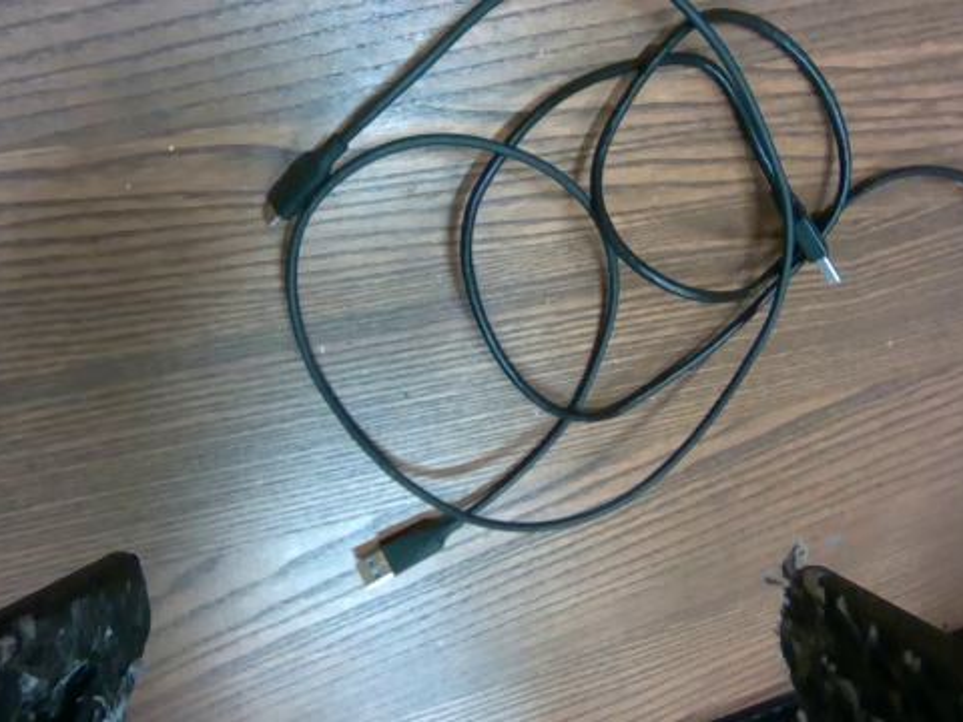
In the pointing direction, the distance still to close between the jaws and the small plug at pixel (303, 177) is 0.16 metres.
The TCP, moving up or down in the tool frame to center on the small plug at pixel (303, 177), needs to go 0.03 metres up.
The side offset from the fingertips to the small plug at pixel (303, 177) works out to 0.06 metres left.
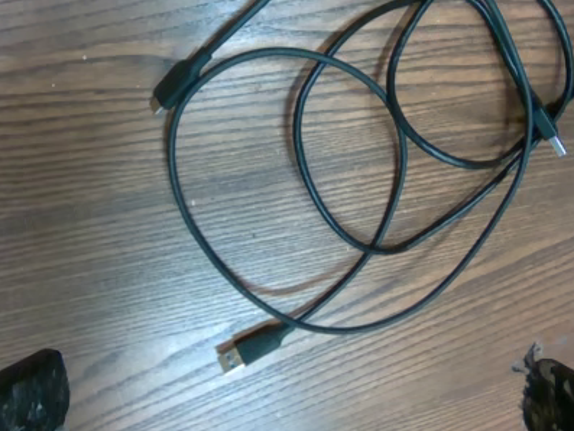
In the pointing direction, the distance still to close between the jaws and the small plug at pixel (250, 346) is 0.15 metres.
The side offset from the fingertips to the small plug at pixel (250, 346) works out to 0.03 metres left.
